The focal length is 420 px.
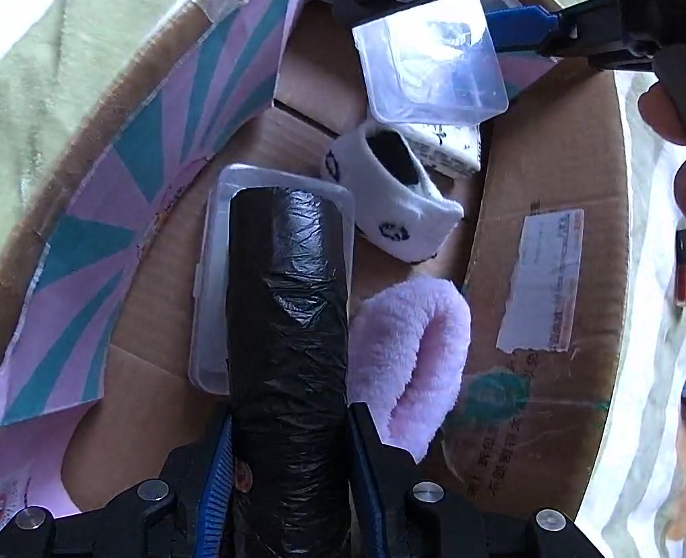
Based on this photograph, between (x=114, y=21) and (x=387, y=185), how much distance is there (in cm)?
16.2

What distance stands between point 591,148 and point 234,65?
166 mm

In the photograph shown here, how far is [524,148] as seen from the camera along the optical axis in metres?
0.209

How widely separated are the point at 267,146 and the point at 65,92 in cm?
10.3

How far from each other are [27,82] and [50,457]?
17.0 cm

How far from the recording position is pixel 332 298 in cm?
11.0

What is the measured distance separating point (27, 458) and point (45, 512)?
0.044 metres

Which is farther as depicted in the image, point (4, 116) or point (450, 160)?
point (450, 160)

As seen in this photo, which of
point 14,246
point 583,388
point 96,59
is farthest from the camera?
point 96,59

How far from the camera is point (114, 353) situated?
146 millimetres

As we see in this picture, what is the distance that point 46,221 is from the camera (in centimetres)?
6.4

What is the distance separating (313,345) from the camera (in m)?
0.105

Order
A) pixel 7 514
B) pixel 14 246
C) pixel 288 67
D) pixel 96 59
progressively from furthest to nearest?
1. pixel 288 67
2. pixel 96 59
3. pixel 7 514
4. pixel 14 246

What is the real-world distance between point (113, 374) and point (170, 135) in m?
0.097

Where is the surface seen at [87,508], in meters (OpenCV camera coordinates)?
(-0.102, 0.093, 0.126)

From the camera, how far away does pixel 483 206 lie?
0.218m

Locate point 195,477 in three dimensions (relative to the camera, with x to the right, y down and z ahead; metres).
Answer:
(-0.030, 0.041, 0.075)

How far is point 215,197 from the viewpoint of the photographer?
0.147 m

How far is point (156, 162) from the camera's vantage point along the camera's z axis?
11.0 cm

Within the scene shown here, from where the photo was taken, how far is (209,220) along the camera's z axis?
0.147 meters

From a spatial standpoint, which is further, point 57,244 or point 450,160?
point 450,160

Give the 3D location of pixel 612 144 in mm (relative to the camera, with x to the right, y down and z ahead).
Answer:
(132, -66, 162)

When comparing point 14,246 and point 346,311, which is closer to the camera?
point 14,246
